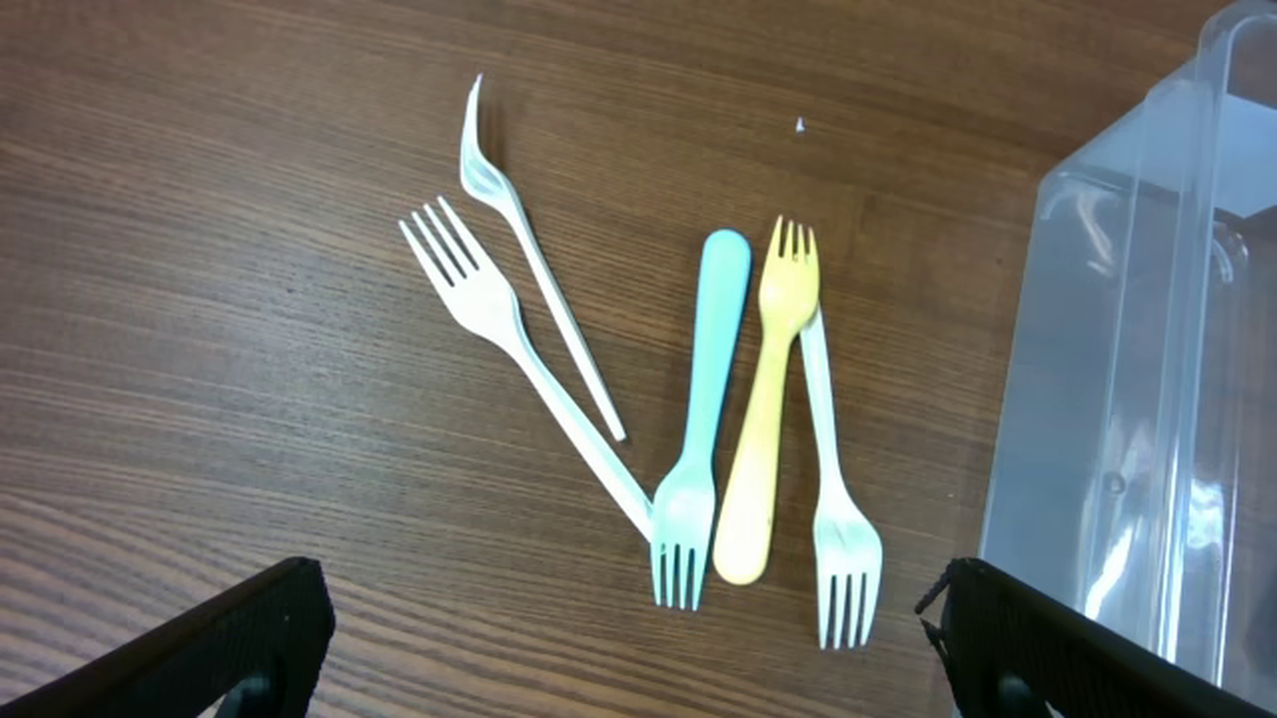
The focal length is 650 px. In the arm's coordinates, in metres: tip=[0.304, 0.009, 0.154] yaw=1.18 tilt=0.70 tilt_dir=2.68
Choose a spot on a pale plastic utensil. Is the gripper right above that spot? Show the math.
Pale plastic utensil: at (685, 501)
Going straight down, the gripper lands at: (611, 545)
Error right in the image ≈ 0.029 m
Error up in the image ≈ 0.016 m
Image right, in the arm's axes = (cos(yaw), sin(yaw)) = (cos(1.18), sin(1.18)) = (0.381, 0.925)
Image up, in the arm's axes = (-sin(yaw), cos(yaw)) = (-0.925, 0.381)
Move = error right · image right + error up · image up = 0.029 · (0.381, 0.925) + 0.016 · (-0.925, 0.381) = (-0.004, 0.033) m
New position = tip + move = (0.304, 0.009) + (-0.004, 0.033) = (0.300, 0.042) m
Distance to move = √((-0.004)² + 0.033²) = 0.033 m
Lined up (within 0.02 m)? 0.033 ≥ 0.02, so no
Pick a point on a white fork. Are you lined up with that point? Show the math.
White fork: at (849, 545)
Going straight down, the gripper lands at: (611, 545)
Error right in the image ≈ 0.095 m
Error up in the image ≈ -0.001 m
Image right, in the arm's axes = (cos(yaw), sin(yaw)) = (cos(1.18), sin(1.18)) = (0.381, 0.925)
Image up, in the arm's axes = (-sin(yaw), cos(yaw)) = (-0.925, 0.381)
Move = error right · image right + error up · image up = 0.095 · (0.381, 0.925) + (-0.001) · (-0.925, 0.381) = (0.037, 0.087) m
New position = tip + move = (0.304, 0.009) + (0.037, 0.087) = (0.341, 0.096) m
Distance to move = √(0.037² + 0.087²) = 0.095 m
Lined up (within 0.02 m)? 0.095 ≥ 0.02, so no
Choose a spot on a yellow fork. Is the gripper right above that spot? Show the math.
Yellow fork: at (791, 270)
Going straight down, the gripper lands at: (611, 545)
Error right in the image ≈ 0.076 m
Error up in the image ≈ 0.116 m
Image right, in the arm's axes = (cos(yaw), sin(yaw)) = (cos(1.18), sin(1.18)) = (0.381, 0.925)
Image up, in the arm's axes = (-sin(yaw), cos(yaw)) = (-0.925, 0.381)
Move = error right · image right + error up · image up = 0.076 · (0.381, 0.925) + 0.116 · (-0.925, 0.381) = (-0.078, 0.114) m
New position = tip + move = (0.304, 0.009) + (-0.078, 0.114) = (0.226, 0.123) m
Distance to move = √((-0.078)² + 0.114²) = 0.138 m
Lined up (within 0.02 m)? 0.138 ≥ 0.02, so no
